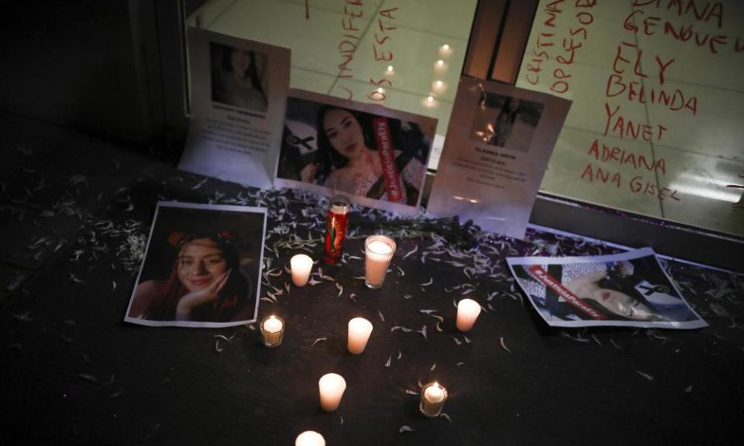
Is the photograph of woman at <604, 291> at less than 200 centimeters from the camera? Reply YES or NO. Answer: YES
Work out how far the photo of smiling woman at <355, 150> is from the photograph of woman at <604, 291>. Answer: roughly 48 centimeters
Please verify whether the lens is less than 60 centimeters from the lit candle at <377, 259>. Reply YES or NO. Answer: NO
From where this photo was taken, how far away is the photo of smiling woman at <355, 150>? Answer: The depth is 125 centimeters.
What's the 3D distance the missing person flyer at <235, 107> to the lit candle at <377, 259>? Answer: That's roughly 38 centimeters.
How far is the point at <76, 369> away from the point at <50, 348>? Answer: About 5 centimeters, straight-line.
